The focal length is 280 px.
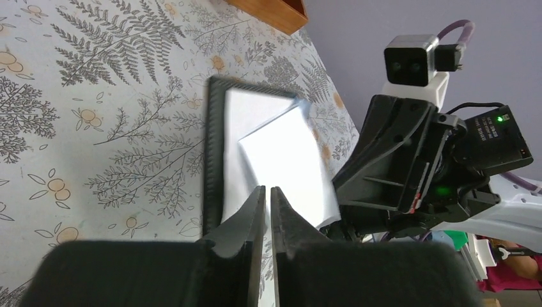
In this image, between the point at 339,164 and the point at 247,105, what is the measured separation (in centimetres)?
42.0

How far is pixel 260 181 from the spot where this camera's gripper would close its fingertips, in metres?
0.010

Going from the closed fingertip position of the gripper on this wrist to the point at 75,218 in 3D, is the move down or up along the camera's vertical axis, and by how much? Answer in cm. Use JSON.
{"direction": "down", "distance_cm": 2.5}

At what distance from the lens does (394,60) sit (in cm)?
26.1

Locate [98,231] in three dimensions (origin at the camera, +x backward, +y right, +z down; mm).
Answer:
(-202, -129, 56)

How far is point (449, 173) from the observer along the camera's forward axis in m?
0.319

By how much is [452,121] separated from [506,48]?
442mm

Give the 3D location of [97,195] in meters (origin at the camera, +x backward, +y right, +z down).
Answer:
(-0.209, -0.134, 0.030)

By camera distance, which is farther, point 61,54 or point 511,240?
point 511,240

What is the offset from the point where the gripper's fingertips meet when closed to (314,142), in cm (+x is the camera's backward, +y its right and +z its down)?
(-3.5, 3.0, -2.8)

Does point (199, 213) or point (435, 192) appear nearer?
point (199, 213)

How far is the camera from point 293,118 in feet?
0.559

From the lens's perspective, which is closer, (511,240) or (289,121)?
(289,121)

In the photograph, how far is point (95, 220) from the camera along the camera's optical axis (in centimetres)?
20.2

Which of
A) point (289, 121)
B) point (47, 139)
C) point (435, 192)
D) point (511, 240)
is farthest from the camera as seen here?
point (511, 240)

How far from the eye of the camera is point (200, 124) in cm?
30.6

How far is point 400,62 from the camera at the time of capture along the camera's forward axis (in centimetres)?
25.8

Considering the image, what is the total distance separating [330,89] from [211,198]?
1.743 feet

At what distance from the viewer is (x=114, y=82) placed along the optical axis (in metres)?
0.245

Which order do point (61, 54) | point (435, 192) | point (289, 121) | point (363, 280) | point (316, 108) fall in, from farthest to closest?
point (316, 108), point (435, 192), point (61, 54), point (289, 121), point (363, 280)

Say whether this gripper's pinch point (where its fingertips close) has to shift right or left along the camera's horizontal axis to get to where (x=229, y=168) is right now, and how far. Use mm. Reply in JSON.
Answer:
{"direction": "left", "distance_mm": 20}

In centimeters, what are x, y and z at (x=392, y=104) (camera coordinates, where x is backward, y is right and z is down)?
(-25.2, 11.1, -4.8)

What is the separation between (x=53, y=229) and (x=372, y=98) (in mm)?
285

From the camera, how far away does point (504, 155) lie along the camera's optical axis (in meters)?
0.271

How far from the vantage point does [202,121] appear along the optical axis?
0.310 metres

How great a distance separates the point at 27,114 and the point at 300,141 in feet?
0.629

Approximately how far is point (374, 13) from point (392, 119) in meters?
0.446
